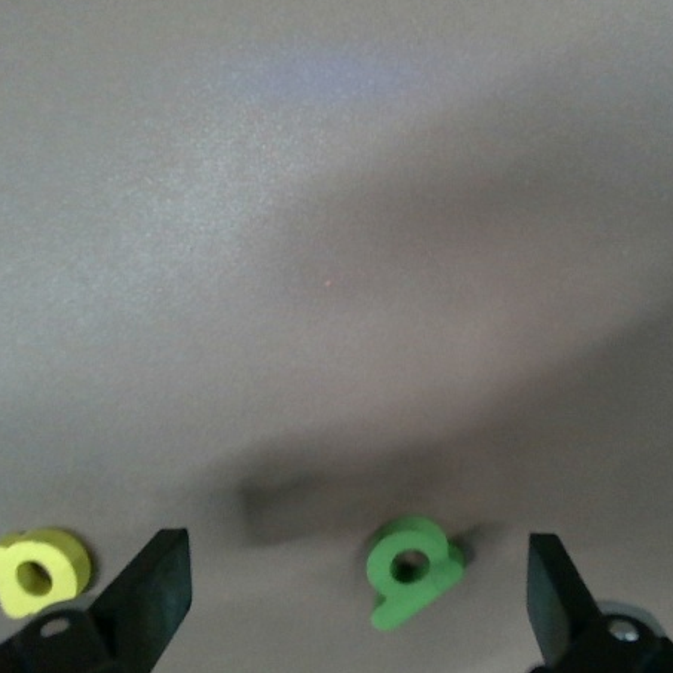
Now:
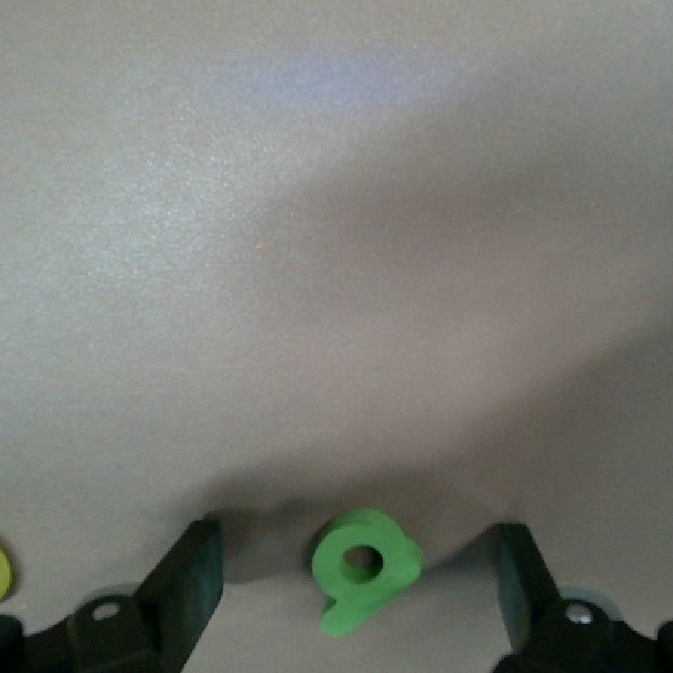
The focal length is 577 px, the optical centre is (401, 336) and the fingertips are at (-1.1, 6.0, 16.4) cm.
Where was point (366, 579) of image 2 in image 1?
[414, 580]
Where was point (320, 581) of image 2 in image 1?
[372, 580]
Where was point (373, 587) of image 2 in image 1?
[420, 587]
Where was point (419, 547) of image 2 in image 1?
[460, 549]
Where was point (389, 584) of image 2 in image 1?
[435, 584]
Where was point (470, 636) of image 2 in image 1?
[503, 627]
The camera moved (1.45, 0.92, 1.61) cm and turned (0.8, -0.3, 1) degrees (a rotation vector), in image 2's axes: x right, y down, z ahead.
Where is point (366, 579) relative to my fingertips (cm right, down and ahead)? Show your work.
Match in image 1: (414, 580)
Lens distortion: small
Corrected for the turn = (414, 580) rotated by (-0.8, 0.3, -1) degrees = (421, 589)
Shift in x = 421 - 366 = 55 px
Pixels from centre = 421 - 401 = 20 px
Depth = (focal length * move right - pixels from centre * move ahead) / shift = (577 * 1.45 - 20 * 1.61) / 55 = (836.65 - 32.2) / 55 = 804.45 / 55 = 14.6 cm
Right of the camera = (x - centre x) * depth / focal length = (366 - 401) * 14.6 / 577 = -0.9 cm
Down from the camera = (y - centre y) * depth / focal length = (579 - 336) * 14.6 / 577 = 6.1 cm
From the fingertips = (right, down, depth) - fingertips = (-0.9, 6.1, 14.6) - (-1.1, 6.0, 16.4) = (0.2, 0.1, -1.8) cm
Is that point where the fingertips would close? yes
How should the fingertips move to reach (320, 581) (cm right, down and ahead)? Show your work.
Match in image 1: (372, 580)
Lens distortion: small
Corrected for the turn = (372, 580) rotated by (-0.8, 0.3, -1) degrees = (379, 590)
Shift in x = 379 - 320 = 59 px
Pixels from centre = 379 - 401 = -22 px
Depth = (focal length * move right - pixels from centre * move ahead) / shift = (577 * 1.45 - (-22) * 1.61) / 59 = (836.65 - (-35.42)) / 59 = 872.07 / 59 = 14.8 cm
Right of the camera = (x - centre x) * depth / focal length = (320 - 401) * 14.8 / 577 = -2.1 cm
Down from the camera = (y - centre y) * depth / focal length = (581 - 336) * 14.8 / 577 = 6.3 cm
From the fingertips = (right, down, depth) - fingertips = (-2.1, 6.3, 14.8) - (-1.1, 6.0, 16.4) = (-1.0, 0.3, -1.6) cm
Is that point where the fingertips would close? yes
